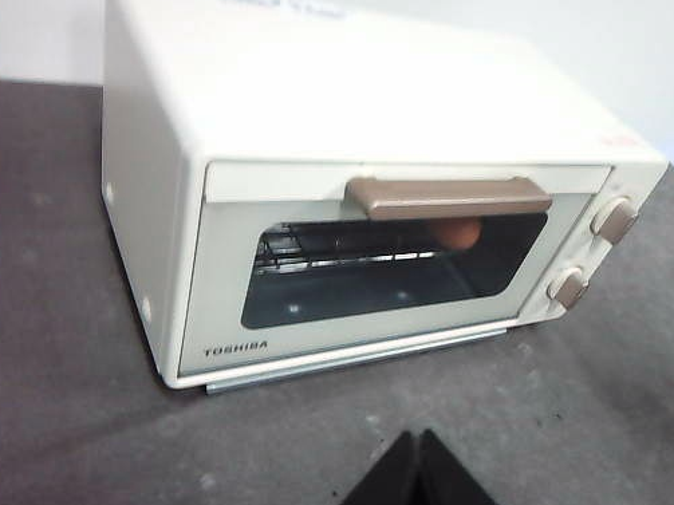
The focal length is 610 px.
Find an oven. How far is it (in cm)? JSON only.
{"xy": [316, 99], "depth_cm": 34.4}
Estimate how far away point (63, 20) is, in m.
0.58
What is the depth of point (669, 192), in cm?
98.6
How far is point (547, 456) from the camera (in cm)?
48.9
